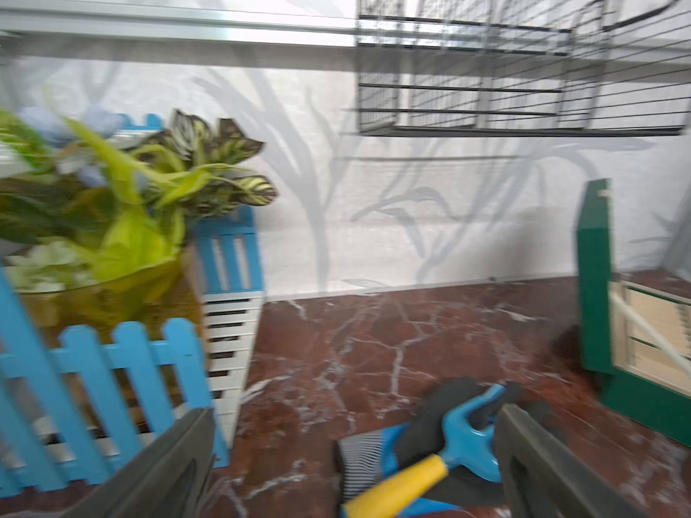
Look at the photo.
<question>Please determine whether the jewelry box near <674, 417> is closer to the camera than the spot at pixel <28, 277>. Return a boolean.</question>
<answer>False</answer>
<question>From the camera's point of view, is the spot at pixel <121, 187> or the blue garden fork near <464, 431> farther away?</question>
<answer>The blue garden fork near <464, 431></answer>
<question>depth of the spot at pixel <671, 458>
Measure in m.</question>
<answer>~0.304 m</answer>
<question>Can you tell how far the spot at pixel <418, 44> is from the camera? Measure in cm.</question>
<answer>~39.3 cm</answer>
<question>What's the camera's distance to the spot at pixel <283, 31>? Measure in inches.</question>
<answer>~14.7 in</answer>
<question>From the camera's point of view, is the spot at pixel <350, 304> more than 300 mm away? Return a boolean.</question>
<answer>True</answer>
